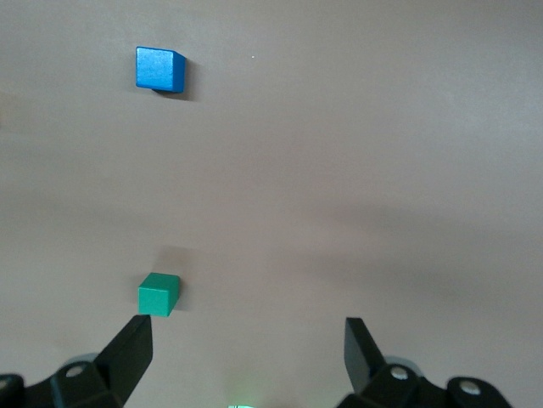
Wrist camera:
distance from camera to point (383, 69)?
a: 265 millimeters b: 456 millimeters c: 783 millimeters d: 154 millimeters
b: 456 millimeters

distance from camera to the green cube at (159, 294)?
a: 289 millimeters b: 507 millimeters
b: 507 millimeters

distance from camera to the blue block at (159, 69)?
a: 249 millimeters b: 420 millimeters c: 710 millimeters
b: 420 millimeters

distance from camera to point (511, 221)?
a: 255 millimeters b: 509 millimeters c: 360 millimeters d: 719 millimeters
b: 509 millimeters

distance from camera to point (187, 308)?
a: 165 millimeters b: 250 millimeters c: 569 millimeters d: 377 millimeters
c: 569 millimeters

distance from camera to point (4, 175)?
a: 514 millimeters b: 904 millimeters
a: 514 millimeters

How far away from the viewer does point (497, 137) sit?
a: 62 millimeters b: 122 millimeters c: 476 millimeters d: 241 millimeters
c: 476 millimeters

